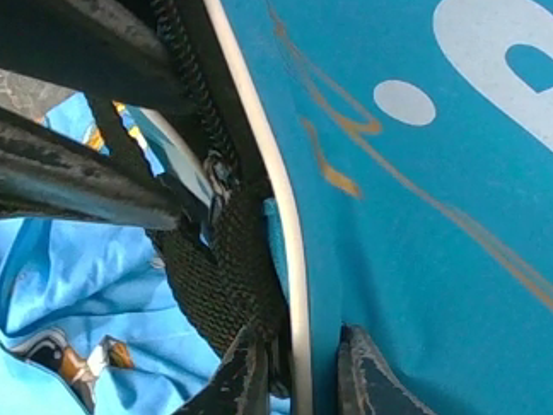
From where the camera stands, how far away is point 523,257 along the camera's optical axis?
0.175 m

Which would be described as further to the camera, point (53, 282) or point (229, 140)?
point (53, 282)

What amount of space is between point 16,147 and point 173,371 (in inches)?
9.54

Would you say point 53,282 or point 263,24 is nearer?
point 263,24

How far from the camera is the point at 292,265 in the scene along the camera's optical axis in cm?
12.6

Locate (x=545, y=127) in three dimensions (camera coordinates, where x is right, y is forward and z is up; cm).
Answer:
(7.8, 21.2, 2.3)

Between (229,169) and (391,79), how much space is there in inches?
3.52

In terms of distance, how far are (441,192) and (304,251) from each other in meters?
0.068

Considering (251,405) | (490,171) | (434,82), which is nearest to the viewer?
(251,405)

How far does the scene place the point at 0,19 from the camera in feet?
0.410

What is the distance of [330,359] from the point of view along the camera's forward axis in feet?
0.422

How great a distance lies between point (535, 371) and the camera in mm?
154

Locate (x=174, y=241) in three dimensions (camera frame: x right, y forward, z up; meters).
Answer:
(-0.022, 0.160, -0.008)

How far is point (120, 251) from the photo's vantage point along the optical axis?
351 mm

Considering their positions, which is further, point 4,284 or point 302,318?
point 4,284

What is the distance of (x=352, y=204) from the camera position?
6.56 inches

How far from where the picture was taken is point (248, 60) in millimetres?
132

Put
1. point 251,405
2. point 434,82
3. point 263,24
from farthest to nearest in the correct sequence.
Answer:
point 434,82
point 263,24
point 251,405

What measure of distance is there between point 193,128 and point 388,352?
0.058 m

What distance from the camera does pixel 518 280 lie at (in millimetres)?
169

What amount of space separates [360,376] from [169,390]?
235 mm

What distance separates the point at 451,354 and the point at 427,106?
0.262 feet

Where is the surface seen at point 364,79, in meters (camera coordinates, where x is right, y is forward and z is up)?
(0.025, 0.205, 0.035)
